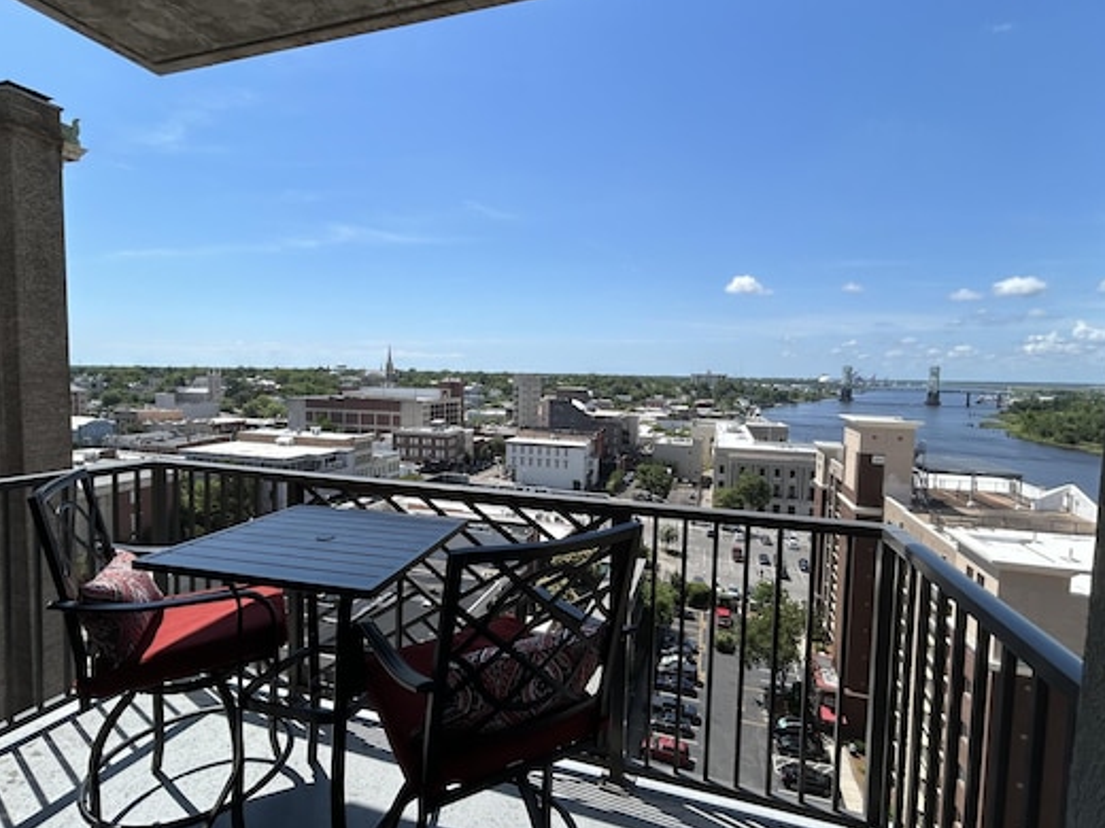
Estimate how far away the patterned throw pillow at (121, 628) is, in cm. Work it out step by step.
Opposite edges: (118, 550), (118, 667)
True size ≈ 32.2 cm
Size in pixels = 667 - 550 = 117 px
Focal length ≈ 610 px
Depth = focal length * true size / size in pixels = 610 * 32.2 / 117 = 167.9 cm
